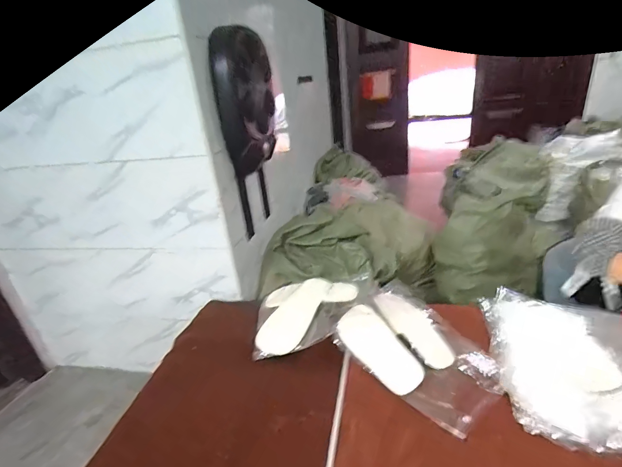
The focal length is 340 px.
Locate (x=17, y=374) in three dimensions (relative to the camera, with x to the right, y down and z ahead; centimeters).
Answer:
(-158.1, 75.8, 184.9)

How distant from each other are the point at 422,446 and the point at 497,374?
22.0cm

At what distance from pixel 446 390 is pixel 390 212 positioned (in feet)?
4.620

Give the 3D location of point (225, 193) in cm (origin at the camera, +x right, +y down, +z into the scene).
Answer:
(-35.3, -16.6, 142.7)

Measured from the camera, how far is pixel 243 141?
4.844 ft

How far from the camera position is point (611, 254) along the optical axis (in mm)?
941

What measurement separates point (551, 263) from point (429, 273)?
0.752 meters

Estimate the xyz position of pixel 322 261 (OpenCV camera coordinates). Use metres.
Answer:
(0.062, 0.146, 1.814)

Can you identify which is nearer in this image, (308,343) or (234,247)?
(308,343)

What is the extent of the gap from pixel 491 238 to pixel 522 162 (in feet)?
3.766

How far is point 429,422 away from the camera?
0.668 m

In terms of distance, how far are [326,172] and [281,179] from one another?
31.70 inches

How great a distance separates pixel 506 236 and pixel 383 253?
0.582 m

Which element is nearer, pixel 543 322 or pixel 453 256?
pixel 543 322

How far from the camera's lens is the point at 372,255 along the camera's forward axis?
1761mm

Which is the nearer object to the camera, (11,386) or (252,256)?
(252,256)

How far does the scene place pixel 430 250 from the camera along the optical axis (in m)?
1.972

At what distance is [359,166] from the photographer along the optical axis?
282.7 centimetres

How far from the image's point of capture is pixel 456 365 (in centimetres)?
79.0

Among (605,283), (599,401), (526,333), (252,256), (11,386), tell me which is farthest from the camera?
(11,386)

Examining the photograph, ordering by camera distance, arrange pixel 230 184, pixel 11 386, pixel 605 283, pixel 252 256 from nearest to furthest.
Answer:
pixel 605 283 → pixel 230 184 → pixel 252 256 → pixel 11 386

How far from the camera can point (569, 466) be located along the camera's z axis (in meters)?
0.569

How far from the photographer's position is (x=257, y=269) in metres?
1.697
